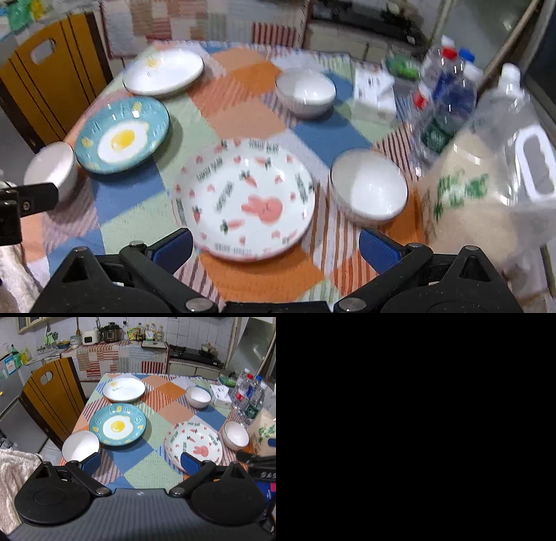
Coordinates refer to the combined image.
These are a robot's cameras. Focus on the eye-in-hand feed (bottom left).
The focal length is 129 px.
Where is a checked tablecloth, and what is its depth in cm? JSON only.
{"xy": [138, 463], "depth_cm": 36.1}
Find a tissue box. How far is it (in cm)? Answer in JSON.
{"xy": [220, 396], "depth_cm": 51.2}
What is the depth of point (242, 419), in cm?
44.4
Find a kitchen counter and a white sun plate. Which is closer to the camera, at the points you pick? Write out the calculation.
Kitchen counter: pixel (121, 351), depth ≈ 124.4 cm
White sun plate: pixel (123, 389), depth ≈ 60.8 cm
Comparison: 60.8 < 124.4
Closer: white sun plate
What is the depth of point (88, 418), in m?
0.48
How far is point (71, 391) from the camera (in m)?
0.66
